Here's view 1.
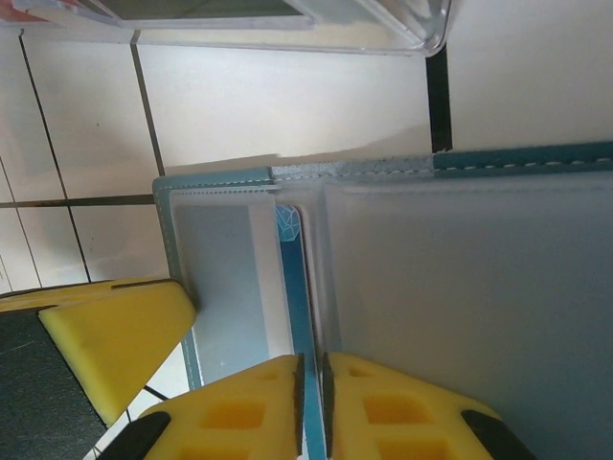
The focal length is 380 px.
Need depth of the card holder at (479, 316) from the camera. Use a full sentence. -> The depth at the card holder at (479, 316) is 0.066 meters.
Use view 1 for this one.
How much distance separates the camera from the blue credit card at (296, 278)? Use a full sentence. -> Judging by eye, the blue credit card at (296, 278) is 0.091 meters from the camera.
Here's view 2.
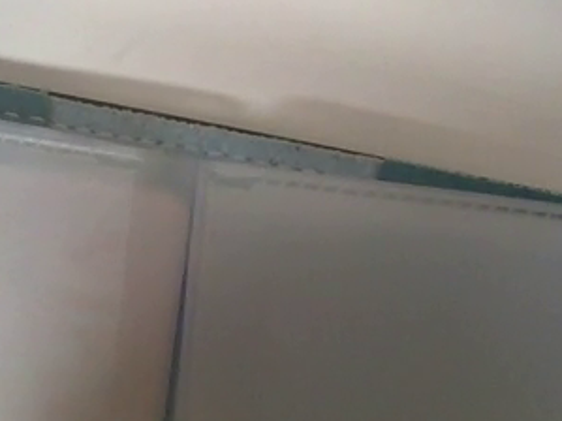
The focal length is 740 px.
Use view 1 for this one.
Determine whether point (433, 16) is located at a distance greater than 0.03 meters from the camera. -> Yep
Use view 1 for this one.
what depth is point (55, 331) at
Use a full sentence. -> The distance between the lens and point (55, 331) is 0.095 meters.
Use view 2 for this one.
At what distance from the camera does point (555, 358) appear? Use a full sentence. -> Seen from the camera, point (555, 358) lies at a depth of 0.081 meters.
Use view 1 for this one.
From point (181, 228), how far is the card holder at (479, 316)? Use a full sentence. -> As the crow flies, point (181, 228) to the card holder at (479, 316) is 0.096 meters.
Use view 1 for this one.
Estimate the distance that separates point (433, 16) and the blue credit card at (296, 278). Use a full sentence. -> Point (433, 16) and the blue credit card at (296, 278) sit about 0.060 meters from each other.
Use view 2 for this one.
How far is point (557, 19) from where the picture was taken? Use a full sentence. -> Looking through the camera, point (557, 19) is about 0.092 meters away.
